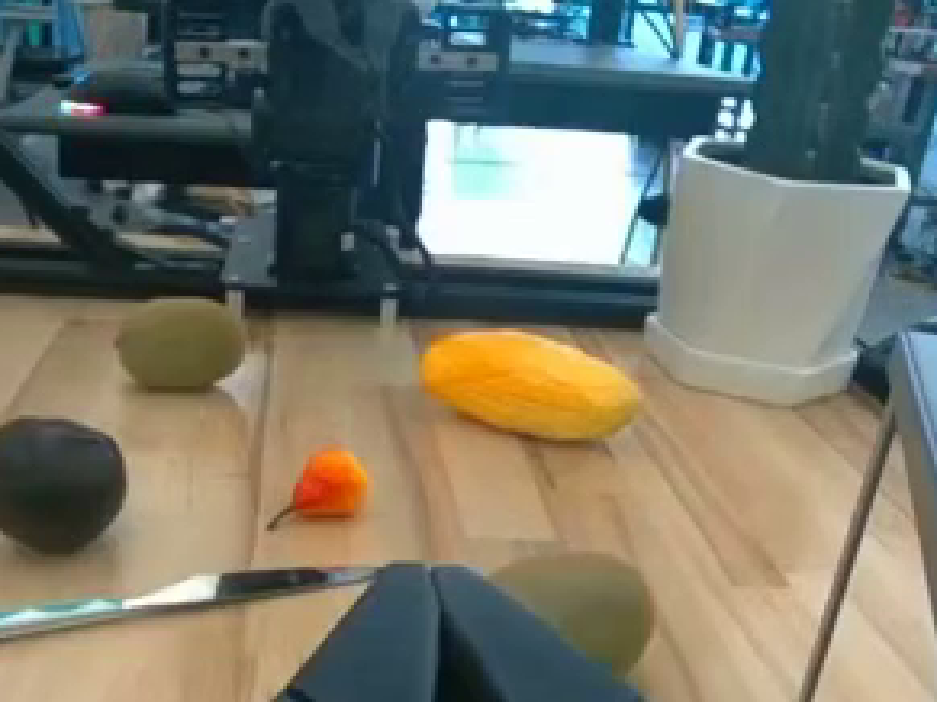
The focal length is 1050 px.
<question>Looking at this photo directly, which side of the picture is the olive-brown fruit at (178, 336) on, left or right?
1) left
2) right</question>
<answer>1) left</answer>
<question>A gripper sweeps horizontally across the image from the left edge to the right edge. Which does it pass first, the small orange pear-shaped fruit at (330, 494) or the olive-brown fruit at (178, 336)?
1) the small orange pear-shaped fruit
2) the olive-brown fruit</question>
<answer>2) the olive-brown fruit</answer>
